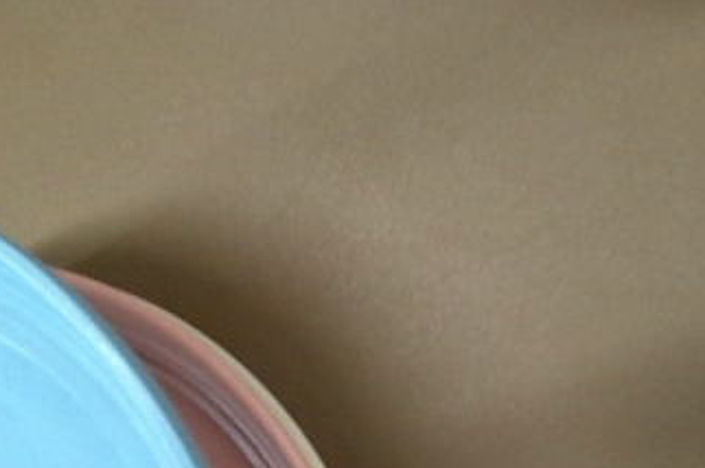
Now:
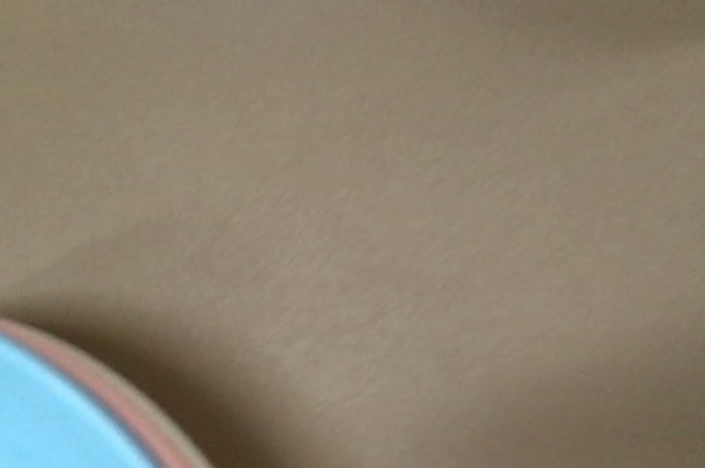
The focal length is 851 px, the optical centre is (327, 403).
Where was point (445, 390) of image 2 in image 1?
[513, 343]
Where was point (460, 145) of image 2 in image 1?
[528, 107]
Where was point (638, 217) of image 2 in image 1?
[702, 173]
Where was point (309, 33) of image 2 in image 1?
[380, 3]
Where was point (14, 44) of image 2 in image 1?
[94, 21]
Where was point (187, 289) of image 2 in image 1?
[263, 252]
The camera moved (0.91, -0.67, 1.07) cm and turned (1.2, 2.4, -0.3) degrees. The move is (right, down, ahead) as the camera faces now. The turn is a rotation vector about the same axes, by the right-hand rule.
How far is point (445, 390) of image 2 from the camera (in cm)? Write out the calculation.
Same point in image 1: (513, 343)
Lens distortion: small
Without the rotation = (513, 343) rotated by (-1.2, -2.4, 0.3) degrees = (476, 362)
Disparity in x = 476 - 445 = 31 px
Pixels from centre = 476 - 327 = 149 px
Depth = (focal length * move right - pixels from centre * move ahead) / disparity = (851 * 0.91 - 149 * 1.07) / 31 = (774.41 - 159.43) / 31 = 614.98 / 31 = 19.8 cm
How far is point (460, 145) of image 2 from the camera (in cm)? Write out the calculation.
Same point in image 1: (528, 107)
Lens distortion: small
Without the rotation = (528, 107) rotated by (-1.2, -2.4, 0.3) degrees = (491, 130)
Disparity in x = 491 - 460 = 31 px
Pixels from centre = 491 - 327 = 164 px
Depth = (focal length * move right - pixels from centre * move ahead) / disparity = (851 * 0.91 - 164 * 1.07) / 31 = (774.41 - 175.48) / 31 = 598.93 / 31 = 19.3 cm
